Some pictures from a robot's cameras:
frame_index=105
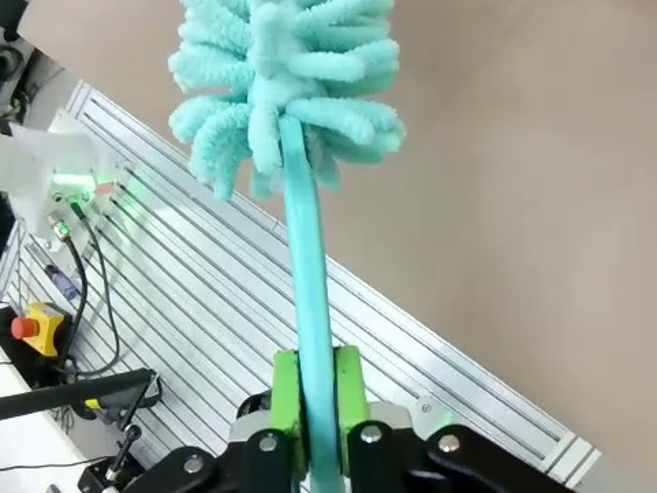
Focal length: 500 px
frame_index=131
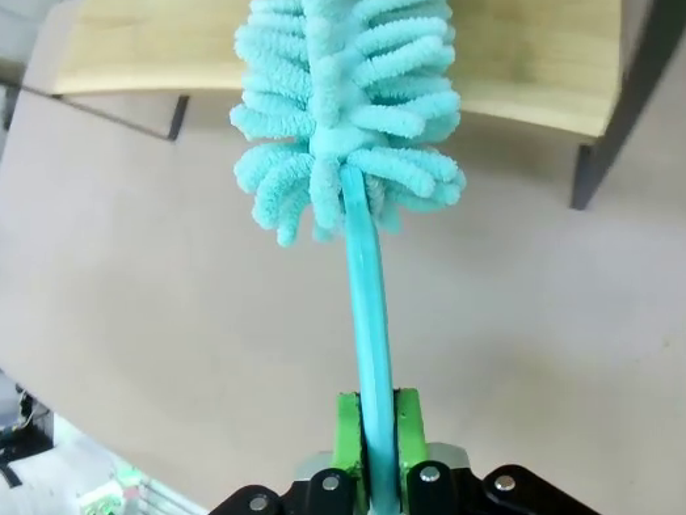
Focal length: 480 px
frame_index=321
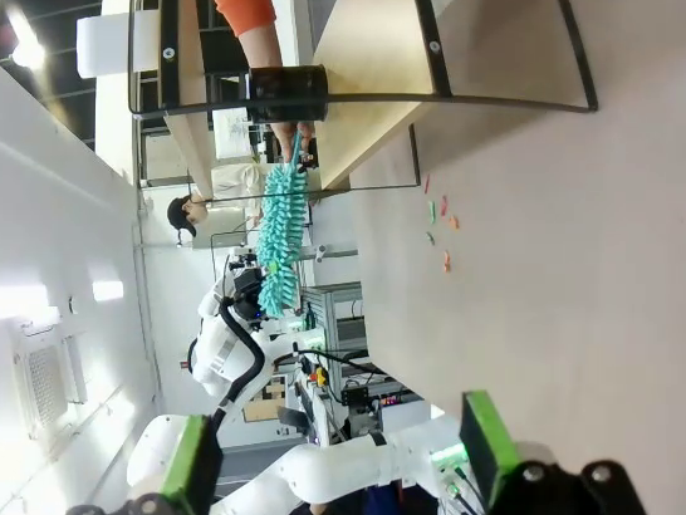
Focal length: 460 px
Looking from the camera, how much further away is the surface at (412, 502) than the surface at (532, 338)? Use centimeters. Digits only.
195.4
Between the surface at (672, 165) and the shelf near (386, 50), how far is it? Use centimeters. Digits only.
25.2
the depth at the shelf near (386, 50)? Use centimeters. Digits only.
37.1
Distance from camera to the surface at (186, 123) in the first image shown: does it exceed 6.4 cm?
yes
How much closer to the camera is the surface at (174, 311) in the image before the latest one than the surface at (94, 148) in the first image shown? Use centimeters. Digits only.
35.3
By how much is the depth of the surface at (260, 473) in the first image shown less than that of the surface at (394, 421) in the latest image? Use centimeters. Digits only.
255.4
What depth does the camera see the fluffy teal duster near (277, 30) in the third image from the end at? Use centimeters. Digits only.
14.3
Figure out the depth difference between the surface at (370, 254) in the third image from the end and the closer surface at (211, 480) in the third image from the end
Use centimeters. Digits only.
36.5
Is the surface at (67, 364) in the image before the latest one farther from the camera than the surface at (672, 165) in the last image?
yes
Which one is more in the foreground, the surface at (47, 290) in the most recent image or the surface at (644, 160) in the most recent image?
surface at (644, 160) in the most recent image
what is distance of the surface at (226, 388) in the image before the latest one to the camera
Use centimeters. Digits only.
42.3
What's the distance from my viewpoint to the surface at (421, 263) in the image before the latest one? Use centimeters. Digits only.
35.1
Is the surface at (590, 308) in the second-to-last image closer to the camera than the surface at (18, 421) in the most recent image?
yes
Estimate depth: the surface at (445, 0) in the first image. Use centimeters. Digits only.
43.5
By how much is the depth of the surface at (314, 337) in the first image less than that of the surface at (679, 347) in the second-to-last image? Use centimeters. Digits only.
11.7
